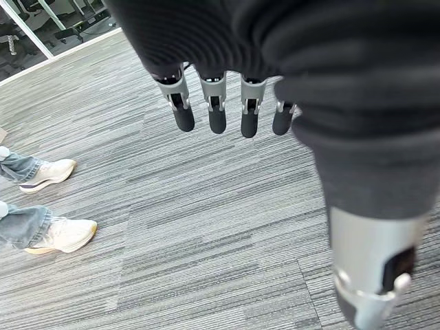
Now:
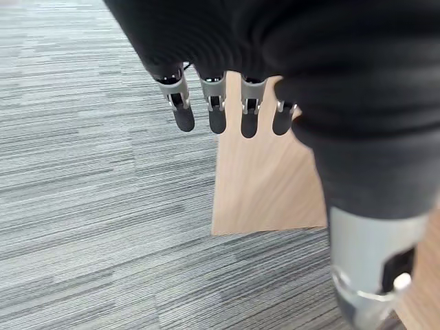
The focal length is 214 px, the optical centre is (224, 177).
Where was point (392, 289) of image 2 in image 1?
on the gripper
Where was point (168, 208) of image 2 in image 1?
[295, 175]
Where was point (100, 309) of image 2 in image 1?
[245, 269]
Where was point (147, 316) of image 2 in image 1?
[293, 281]
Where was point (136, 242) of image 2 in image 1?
[267, 208]
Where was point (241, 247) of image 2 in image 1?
hidden
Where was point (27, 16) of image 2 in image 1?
hidden
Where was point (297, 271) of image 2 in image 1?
out of view
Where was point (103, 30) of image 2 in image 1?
hidden
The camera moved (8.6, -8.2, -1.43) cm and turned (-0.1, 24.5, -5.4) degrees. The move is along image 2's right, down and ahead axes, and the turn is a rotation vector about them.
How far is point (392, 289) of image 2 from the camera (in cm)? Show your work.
In image 1: it moves with the camera, so can't triangulate
Depth by eye ≈ 7.4 cm
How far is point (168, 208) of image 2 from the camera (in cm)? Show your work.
In image 1: (295, 175)
Lens distortion: small
Corrected for the turn = (295, 175) rotated by (0.1, -24.5, 5.4) degrees = (201, 177)
Disparity in x = 201 - 168 = 33 px
Pixels from centre = 201 - 224 = -23 px
Depth = (focal length * move right - pixels from centre * move ahead) / disparity = (214 * 8.6 - (-23) * (-1.43)) / 33 = (1840.4 - 32.89) / 33 = 1807.51 / 33 = 54.8 cm
